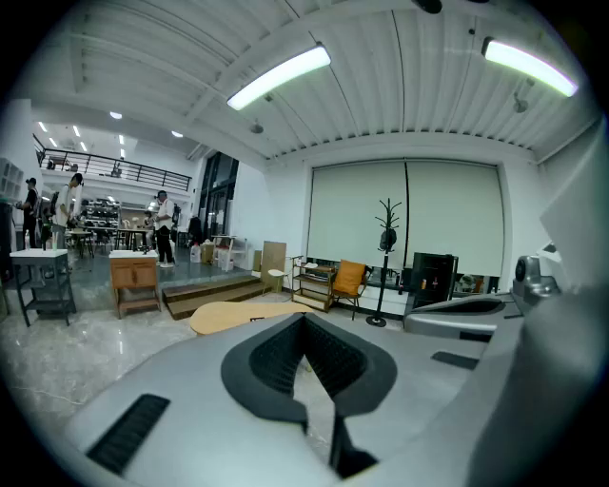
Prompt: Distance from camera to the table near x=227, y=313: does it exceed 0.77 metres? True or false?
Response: true

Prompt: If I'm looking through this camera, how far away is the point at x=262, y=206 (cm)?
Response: 332.6 centimetres

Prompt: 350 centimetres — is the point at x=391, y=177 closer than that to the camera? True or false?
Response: true

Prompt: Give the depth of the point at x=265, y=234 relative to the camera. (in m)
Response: 3.245 metres

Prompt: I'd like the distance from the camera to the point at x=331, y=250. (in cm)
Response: 265.5 centimetres

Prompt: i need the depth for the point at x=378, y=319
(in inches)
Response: 72.1 inches

